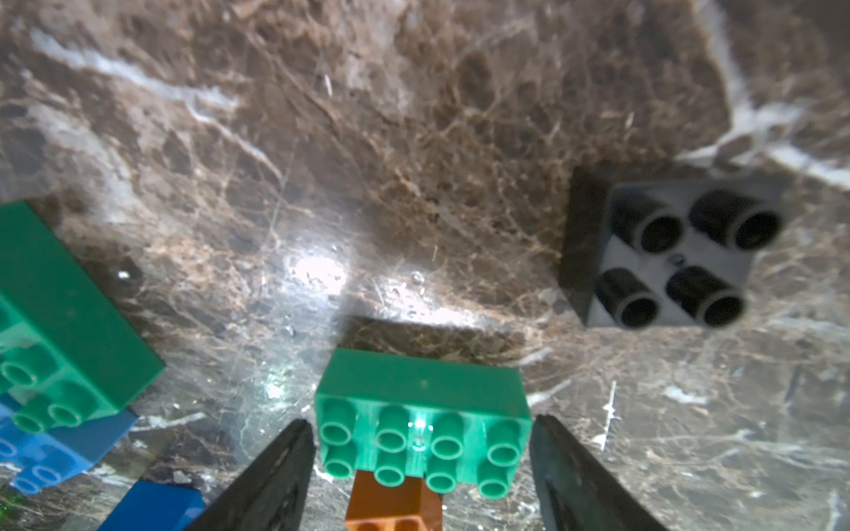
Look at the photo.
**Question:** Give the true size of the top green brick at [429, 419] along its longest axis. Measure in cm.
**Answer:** about 6.3 centimetres

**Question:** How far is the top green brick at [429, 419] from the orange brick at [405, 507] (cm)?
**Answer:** about 5.2 centimetres

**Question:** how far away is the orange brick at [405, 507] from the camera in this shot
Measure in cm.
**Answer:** about 11.4 centimetres

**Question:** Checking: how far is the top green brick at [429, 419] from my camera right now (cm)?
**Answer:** about 8.8 centimetres

